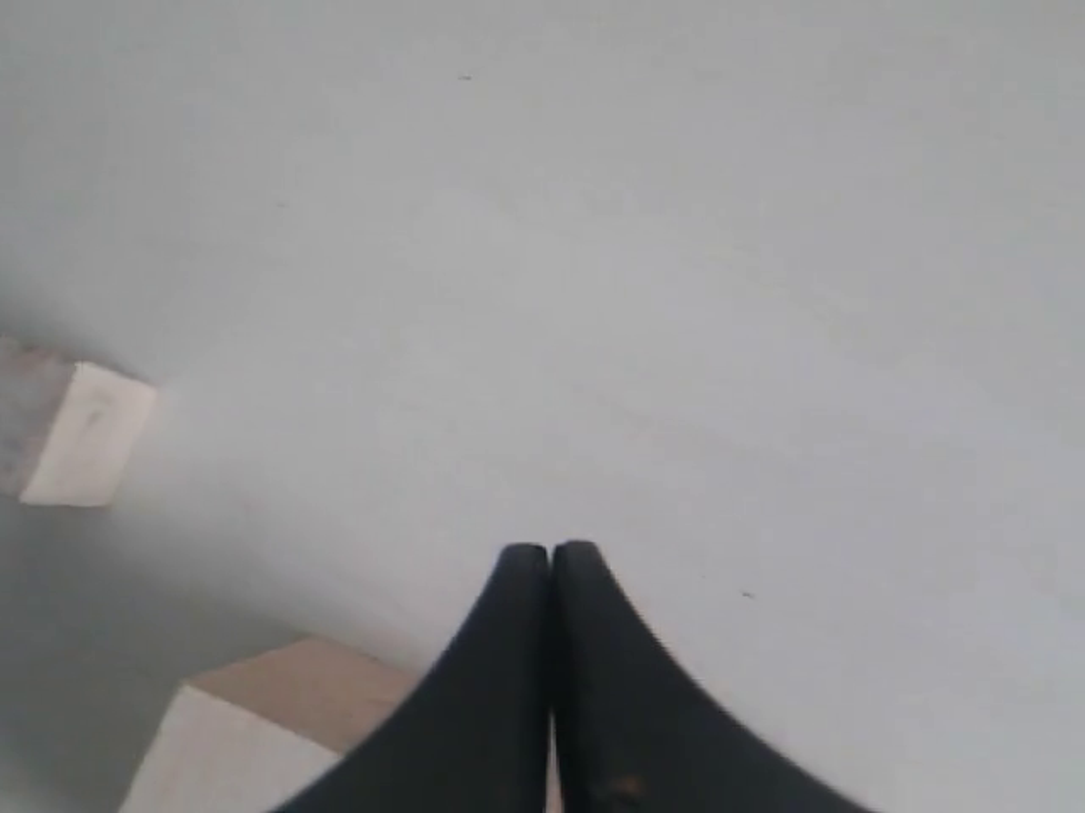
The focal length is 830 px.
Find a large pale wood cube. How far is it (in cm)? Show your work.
Position in the image: (73, 415)
Edge pixels: (33, 503), (79, 363)
Span in the image = √((79 - 33)² + (503 - 363)²) = 147 px
Physical span ≈ 3.9 cm
Distance = focal length · physical span / span in the image = 830 · 3.9 / 147 = 22.0 cm
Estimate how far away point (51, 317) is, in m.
0.266
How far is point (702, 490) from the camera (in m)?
0.242
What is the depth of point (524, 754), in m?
0.069
